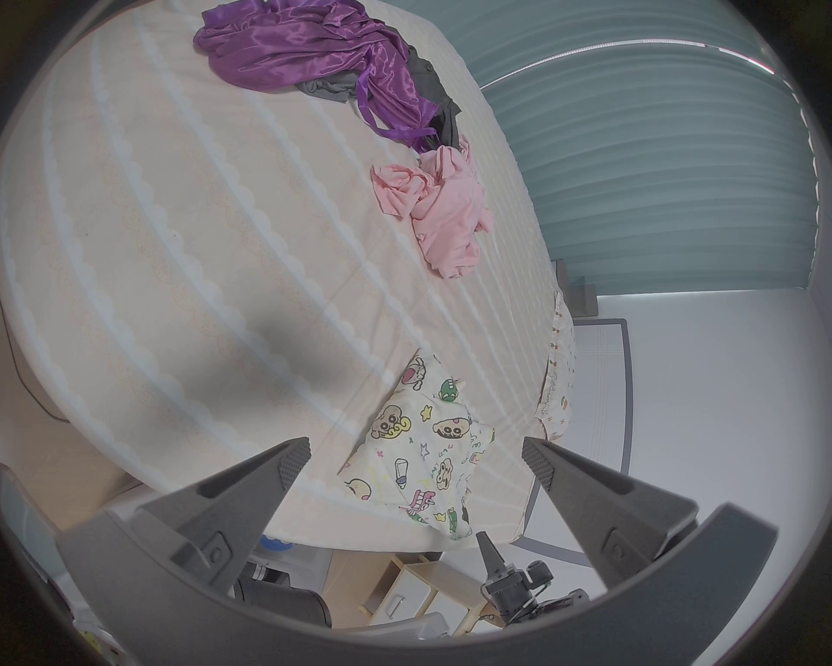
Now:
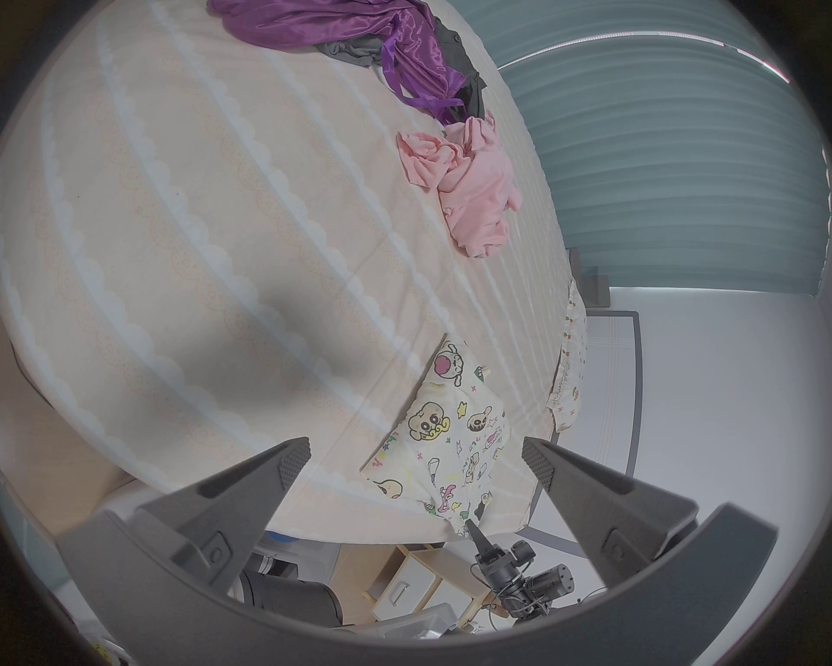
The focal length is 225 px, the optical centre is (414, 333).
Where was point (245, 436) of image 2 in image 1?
[235, 444]
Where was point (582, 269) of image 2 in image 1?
[569, 279]
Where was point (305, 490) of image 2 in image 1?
[289, 493]
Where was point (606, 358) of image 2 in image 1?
[595, 366]
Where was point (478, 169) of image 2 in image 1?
[446, 197]
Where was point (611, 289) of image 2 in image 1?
[599, 298]
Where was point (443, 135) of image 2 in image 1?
[417, 164]
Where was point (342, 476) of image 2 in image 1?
[323, 482]
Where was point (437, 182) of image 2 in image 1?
[408, 211]
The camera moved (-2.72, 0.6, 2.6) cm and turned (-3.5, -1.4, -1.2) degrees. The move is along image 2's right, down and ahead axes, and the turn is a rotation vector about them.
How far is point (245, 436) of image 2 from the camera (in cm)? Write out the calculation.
Match in image 1: (235, 444)
Lens distortion: too large to triangulate
Depth ≈ 14.0 cm
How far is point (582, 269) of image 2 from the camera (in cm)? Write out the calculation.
Match in image 1: (569, 279)
Lens distortion: too large to triangulate
Depth ≈ 155.0 cm
